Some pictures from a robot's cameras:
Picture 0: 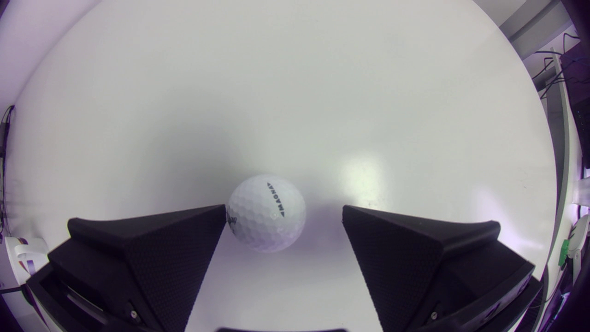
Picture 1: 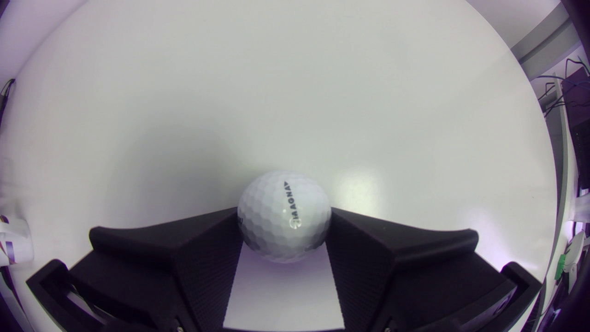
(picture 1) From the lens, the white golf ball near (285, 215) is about 10.3 centimeters away.
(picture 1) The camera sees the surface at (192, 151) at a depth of 12.4 centimeters.
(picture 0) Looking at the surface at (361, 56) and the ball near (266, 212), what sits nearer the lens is the ball near (266, 212).
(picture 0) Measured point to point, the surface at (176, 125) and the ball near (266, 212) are 10.2 centimeters apart.
